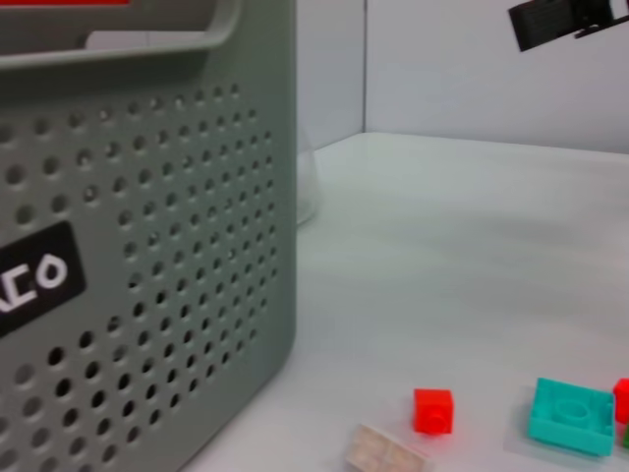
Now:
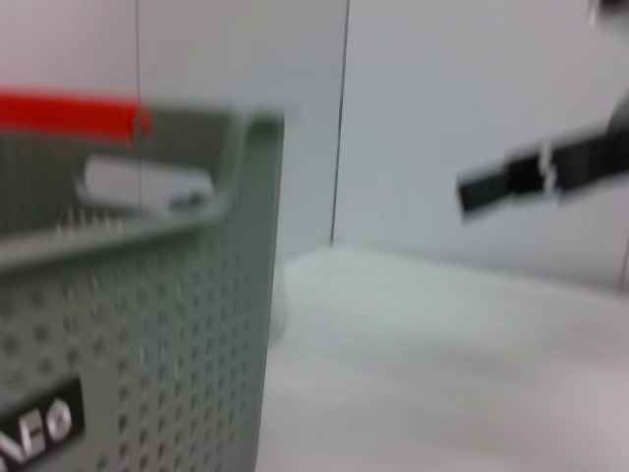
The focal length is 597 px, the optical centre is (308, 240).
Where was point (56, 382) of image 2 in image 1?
[45, 230]
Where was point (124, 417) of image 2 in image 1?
[135, 273]
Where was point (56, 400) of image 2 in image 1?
[47, 255]
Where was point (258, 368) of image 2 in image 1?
[287, 231]
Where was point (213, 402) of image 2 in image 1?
[239, 265]
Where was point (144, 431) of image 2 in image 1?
[162, 289]
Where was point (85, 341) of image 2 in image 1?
[73, 185]
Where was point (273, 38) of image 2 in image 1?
out of view
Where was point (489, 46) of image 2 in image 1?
out of view
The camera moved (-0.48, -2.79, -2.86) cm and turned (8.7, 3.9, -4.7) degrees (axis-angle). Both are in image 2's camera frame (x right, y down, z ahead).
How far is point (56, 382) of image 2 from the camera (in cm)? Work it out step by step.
In image 1: (45, 230)
Lens distortion: small
With the camera's turn undone = (45, 230) rotated by (-8.7, -3.9, 4.7) degrees = (-9, 298)
Parallax in y = 298 - 382 = -84 px
Pixels from centre = 298 - 240 = 58 px
Depth = (focal length * move down - pixels from centre * move ahead) / parallax = (597 * (-2.79) - 58 * (-2.86)) / (-84) = (-1665.63 - (-165.88)) / (-84) = -1499.75 / (-84) = 17.9 cm
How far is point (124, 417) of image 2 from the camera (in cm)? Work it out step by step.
In image 1: (135, 273)
Lens distortion: small
With the camera's turn undone = (135, 273) rotated by (-8.7, -3.9, 4.7) degrees = (80, 350)
Parallax in y = 350 - 417 = -67 px
Pixels from centre = 350 - 240 = 110 px
Depth = (focal length * move down - pixels from centre * move ahead) / parallax = (597 * (-2.79) - 110 * (-2.86)) / (-67) = (-1665.63 - (-314.6)) / (-67) = -1351.03 / (-67) = 20.2 cm
